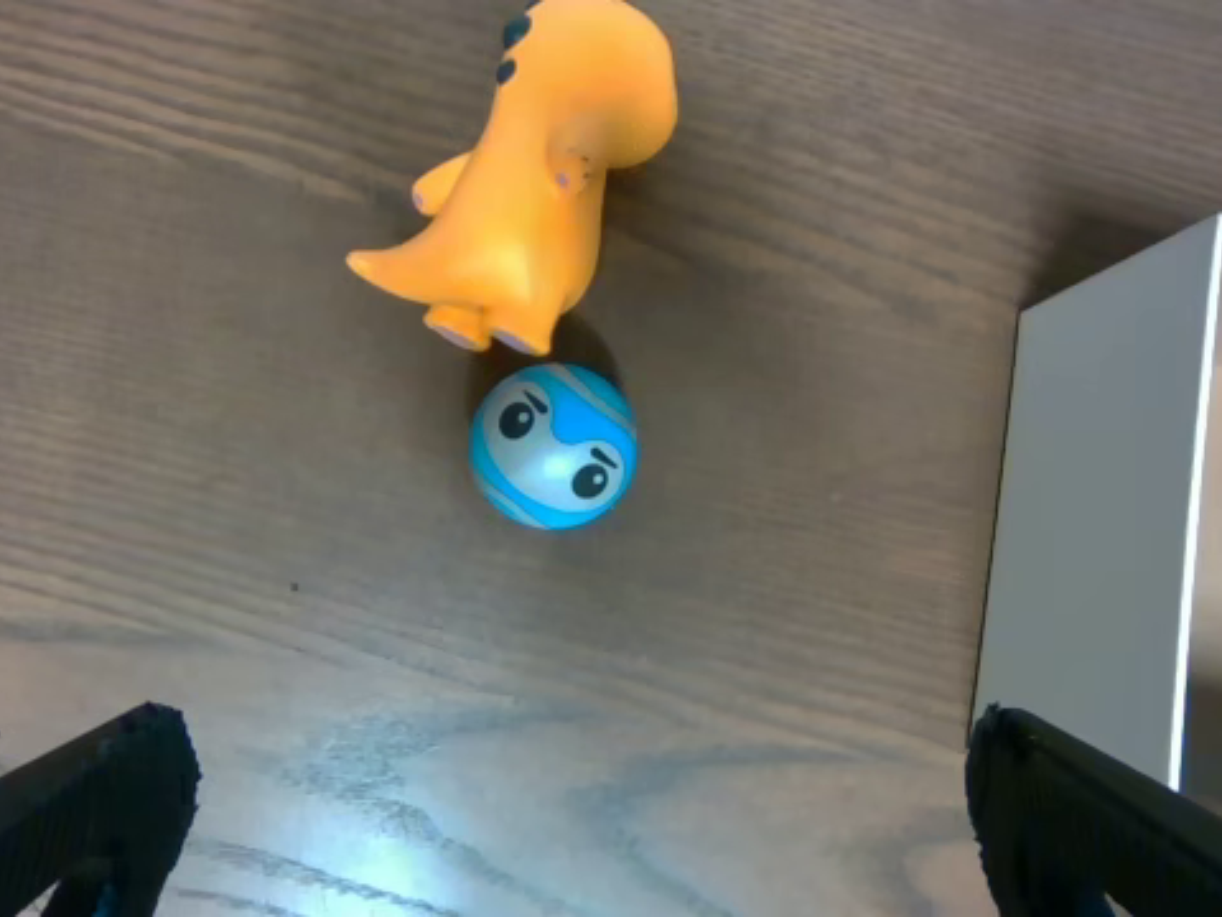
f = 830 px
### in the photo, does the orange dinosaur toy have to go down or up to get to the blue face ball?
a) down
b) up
a)

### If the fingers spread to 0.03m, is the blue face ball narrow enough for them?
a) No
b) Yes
a)

